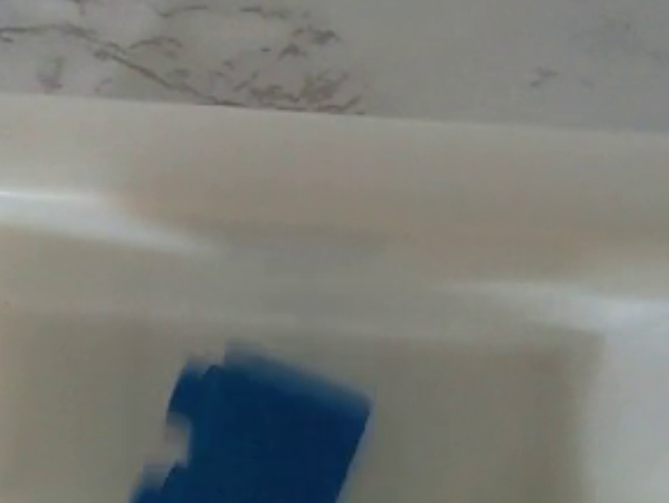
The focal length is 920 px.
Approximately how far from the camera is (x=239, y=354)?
0.151 meters

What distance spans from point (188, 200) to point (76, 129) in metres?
0.012

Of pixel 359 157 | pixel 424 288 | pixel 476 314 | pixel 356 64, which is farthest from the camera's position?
pixel 356 64

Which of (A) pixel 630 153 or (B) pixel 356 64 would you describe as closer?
(A) pixel 630 153

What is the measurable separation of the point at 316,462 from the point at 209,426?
1.5 cm

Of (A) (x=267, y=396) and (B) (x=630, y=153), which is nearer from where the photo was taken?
(B) (x=630, y=153)

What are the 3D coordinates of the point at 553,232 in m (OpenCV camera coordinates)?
(0.019, -0.002, 0.082)

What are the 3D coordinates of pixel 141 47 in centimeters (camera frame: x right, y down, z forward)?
(-3.5, -3.6, 16.3)

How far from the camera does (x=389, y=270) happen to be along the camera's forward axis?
0.099 meters

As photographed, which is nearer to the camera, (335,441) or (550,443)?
(335,441)

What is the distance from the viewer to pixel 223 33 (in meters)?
0.164

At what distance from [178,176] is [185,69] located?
3.50 inches

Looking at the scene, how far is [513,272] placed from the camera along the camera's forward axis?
9.2cm

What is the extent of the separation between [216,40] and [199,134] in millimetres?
90

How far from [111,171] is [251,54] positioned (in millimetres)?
90

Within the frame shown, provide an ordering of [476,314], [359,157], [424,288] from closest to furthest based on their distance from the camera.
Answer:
[359,157] < [424,288] < [476,314]

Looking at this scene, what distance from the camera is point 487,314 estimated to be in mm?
135

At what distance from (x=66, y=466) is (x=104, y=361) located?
0.72 inches

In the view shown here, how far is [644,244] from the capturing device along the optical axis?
0.083 metres

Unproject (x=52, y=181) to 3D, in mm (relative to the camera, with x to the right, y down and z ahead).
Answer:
(-25, -6, 79)

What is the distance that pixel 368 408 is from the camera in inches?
5.93

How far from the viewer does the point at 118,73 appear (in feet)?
0.532

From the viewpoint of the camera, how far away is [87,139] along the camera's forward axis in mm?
79
